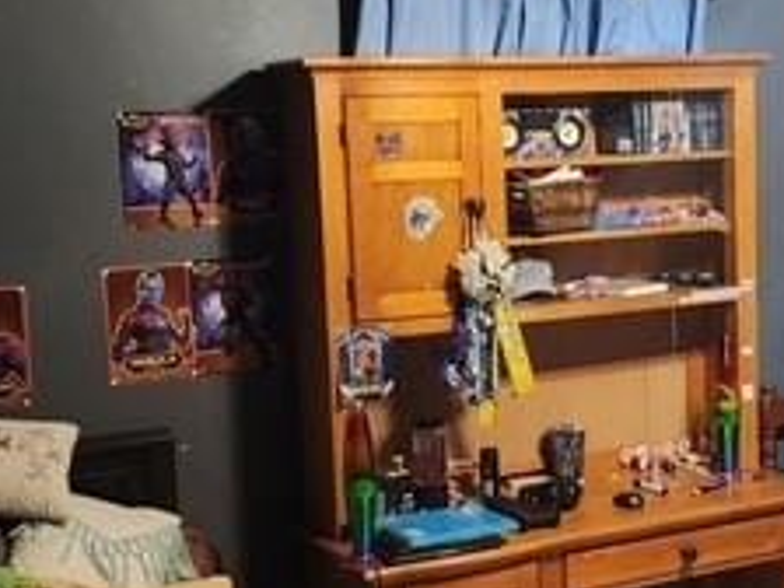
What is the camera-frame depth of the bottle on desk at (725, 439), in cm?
376.4
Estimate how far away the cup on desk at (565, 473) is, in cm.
356.8
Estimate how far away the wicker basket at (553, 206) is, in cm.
354.3
